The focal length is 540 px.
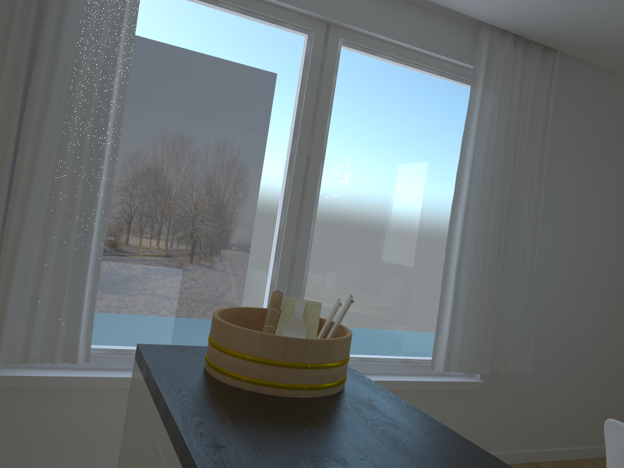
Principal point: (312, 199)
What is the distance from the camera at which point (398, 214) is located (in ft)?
10.6

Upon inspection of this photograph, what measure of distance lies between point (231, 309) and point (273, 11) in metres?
1.83

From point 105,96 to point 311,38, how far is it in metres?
1.15

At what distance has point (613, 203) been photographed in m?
3.89

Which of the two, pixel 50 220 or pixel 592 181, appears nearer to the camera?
pixel 50 220

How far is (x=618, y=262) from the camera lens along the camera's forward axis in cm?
393

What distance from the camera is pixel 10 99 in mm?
2213

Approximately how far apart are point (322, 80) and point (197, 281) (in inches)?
49.6

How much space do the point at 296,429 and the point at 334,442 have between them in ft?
0.27

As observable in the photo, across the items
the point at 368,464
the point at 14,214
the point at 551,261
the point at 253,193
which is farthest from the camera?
the point at 551,261

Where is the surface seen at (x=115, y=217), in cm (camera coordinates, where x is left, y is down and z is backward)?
(93, 8, -255)

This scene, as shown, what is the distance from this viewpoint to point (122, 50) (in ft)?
7.91

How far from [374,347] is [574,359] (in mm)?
1600

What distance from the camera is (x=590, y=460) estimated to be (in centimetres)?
380

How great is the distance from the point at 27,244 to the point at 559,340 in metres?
3.32

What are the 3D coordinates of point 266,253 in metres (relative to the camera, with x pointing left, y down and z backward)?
(0.24, 0.29, -2.88)

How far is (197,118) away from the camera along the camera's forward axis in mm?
2705

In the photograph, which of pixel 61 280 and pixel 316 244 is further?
pixel 316 244

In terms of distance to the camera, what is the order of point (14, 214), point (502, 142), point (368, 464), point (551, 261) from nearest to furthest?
point (368, 464) < point (14, 214) < point (502, 142) < point (551, 261)

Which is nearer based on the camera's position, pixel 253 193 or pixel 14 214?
pixel 14 214

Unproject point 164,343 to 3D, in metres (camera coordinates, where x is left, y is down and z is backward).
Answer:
(0.73, 0.71, -2.66)

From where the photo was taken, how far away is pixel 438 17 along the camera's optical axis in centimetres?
320

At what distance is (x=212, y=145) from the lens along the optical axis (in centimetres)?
274
